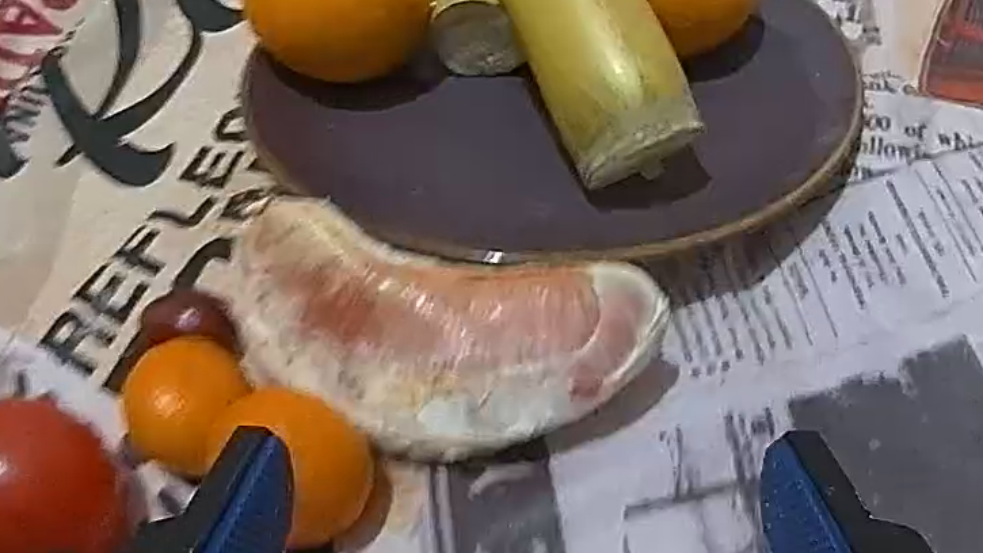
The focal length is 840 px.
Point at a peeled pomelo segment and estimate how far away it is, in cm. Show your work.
Position in the image: (445, 359)
Endpoints: (404, 454), (444, 261)
Apparent size = √((444 - 404)² + (454 - 261)²) = 197 px
Real size ≈ 4.4 cm
Distance from the camera = focal length · real size / apparent size = 840 · 4.4 / 197 = 18.8 cm
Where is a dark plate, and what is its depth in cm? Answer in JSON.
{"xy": [445, 164], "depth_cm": 24.3}
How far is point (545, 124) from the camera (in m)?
0.253
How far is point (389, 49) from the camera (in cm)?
24.9
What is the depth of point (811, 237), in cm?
21.6
